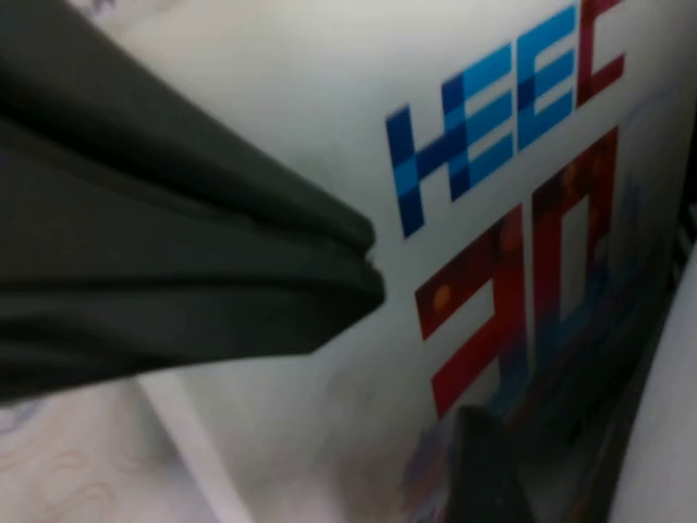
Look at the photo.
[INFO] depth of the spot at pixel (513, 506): 0.08 m
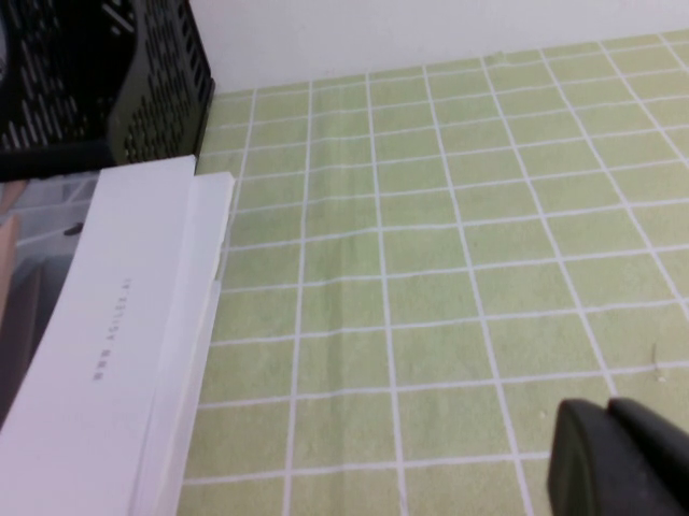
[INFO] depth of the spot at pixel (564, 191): 0.39 m
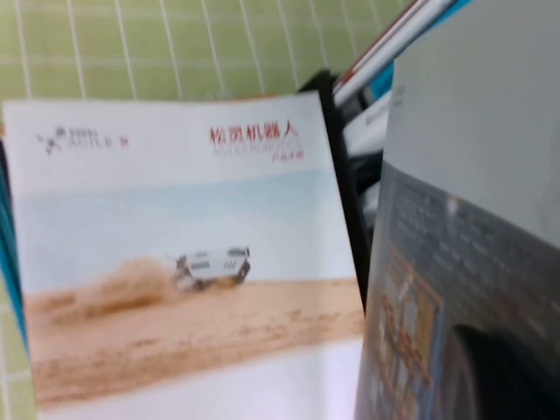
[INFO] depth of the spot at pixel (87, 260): 0.30 m
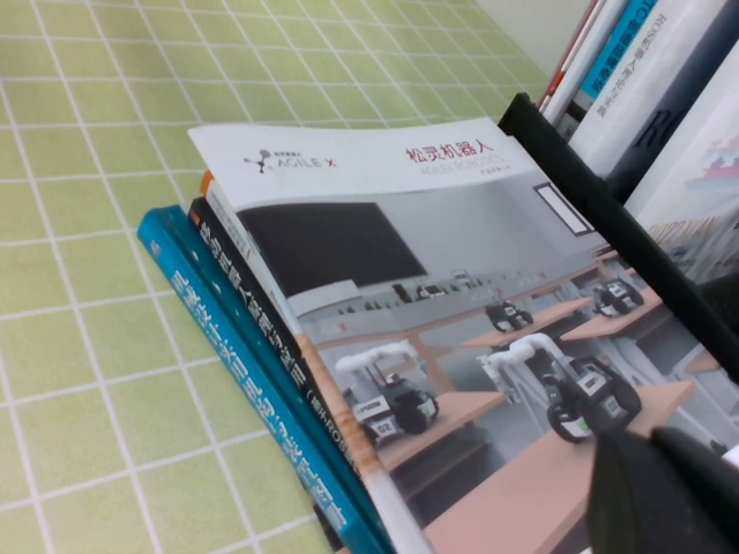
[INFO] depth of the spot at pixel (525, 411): 0.29 m
